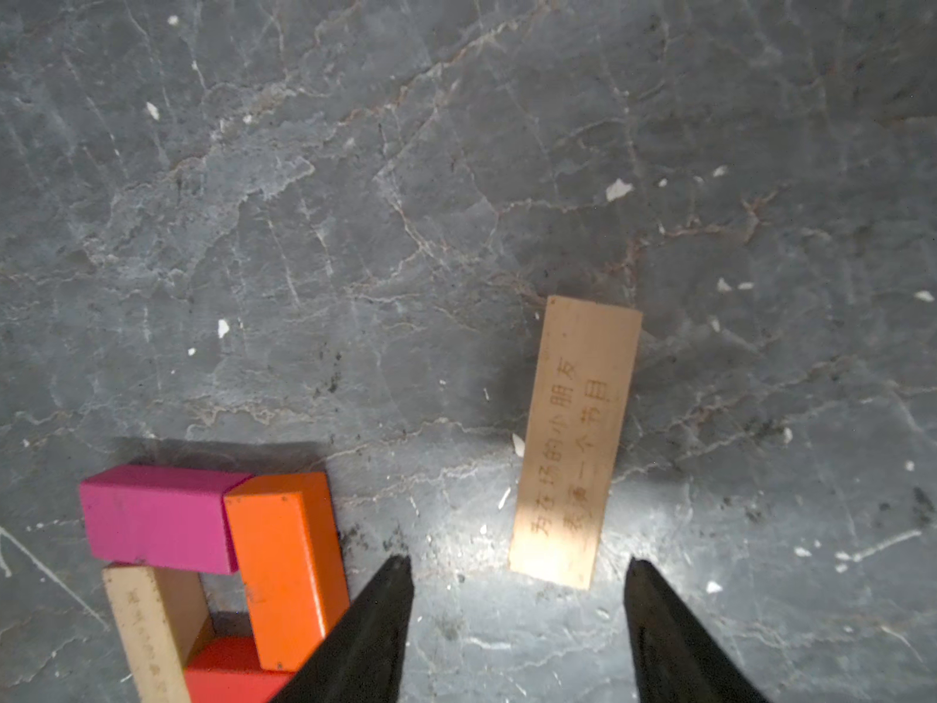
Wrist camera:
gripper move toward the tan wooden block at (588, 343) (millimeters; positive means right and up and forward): 16, 44, 29
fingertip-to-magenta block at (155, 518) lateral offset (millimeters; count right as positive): -127
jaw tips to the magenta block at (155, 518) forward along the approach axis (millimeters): 33
